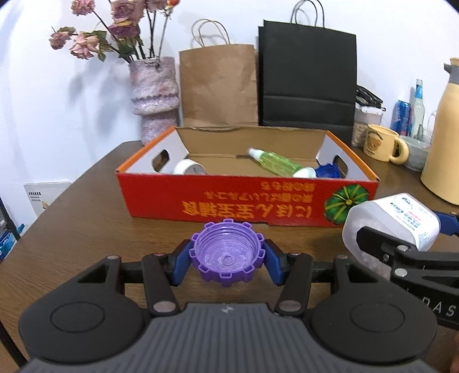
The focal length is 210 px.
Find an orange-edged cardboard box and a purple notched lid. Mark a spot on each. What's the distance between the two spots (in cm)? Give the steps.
Orange-edged cardboard box: at (236, 188), depth ≈ 23.4 cm
Purple notched lid: at (227, 253), depth ≈ 14.8 cm
Gap across the image ≈ 4.8 cm
Depth gap = 23.4 − 14.8 = 8.6 cm
Distance = √(gap across the image² + depth gap²) = √(4.8² + 8.6²) = 9.8 cm
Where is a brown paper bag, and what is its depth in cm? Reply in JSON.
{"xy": [217, 75], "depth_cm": 49.8}
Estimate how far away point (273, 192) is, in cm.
23.2
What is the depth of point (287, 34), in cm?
39.9
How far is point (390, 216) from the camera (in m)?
0.126
